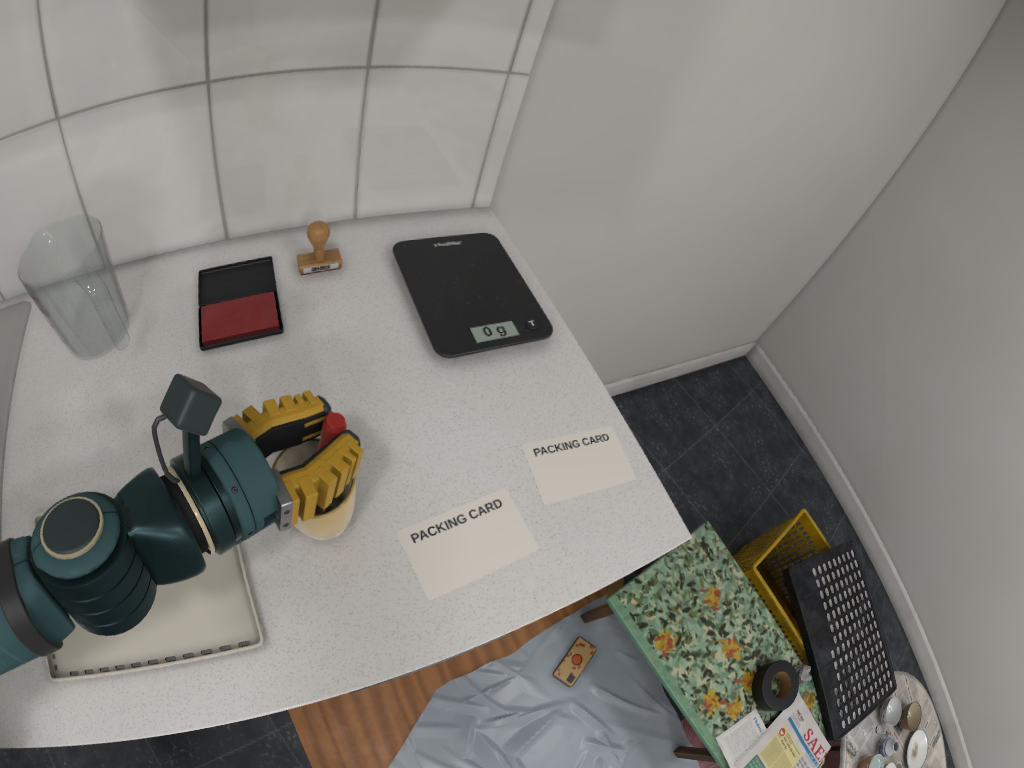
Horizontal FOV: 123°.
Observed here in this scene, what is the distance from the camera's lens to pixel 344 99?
1.682ft

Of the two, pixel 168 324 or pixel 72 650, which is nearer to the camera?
pixel 72 650

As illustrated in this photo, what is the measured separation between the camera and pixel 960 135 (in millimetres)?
1006

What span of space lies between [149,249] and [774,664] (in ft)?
5.228

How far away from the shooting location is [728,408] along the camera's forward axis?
1980 mm

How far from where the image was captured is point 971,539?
123.6 cm

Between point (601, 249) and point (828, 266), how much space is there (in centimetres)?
137.6

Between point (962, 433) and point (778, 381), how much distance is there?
0.961m

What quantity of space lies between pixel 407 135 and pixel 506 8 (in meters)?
0.229

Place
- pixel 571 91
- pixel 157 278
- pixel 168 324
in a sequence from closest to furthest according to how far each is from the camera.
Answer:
pixel 168 324
pixel 157 278
pixel 571 91

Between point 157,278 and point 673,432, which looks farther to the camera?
point 673,432

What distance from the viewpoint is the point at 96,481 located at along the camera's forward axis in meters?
0.365

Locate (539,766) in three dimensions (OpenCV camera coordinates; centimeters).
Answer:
(7.6, 105.4, 101.2)

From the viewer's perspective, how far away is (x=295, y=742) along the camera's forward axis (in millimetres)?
895

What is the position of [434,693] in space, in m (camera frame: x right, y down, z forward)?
(-0.208, 0.831, 1.078)

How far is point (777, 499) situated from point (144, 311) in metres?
2.132

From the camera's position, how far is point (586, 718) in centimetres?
112.1

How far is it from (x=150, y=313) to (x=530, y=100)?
62.5 centimetres

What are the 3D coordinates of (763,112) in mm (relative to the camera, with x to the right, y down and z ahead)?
(558, -602, 832)

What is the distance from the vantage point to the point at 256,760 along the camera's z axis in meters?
0.830

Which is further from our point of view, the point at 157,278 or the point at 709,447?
the point at 709,447

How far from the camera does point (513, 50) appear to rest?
547 millimetres

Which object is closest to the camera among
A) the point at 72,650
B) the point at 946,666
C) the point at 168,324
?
the point at 72,650
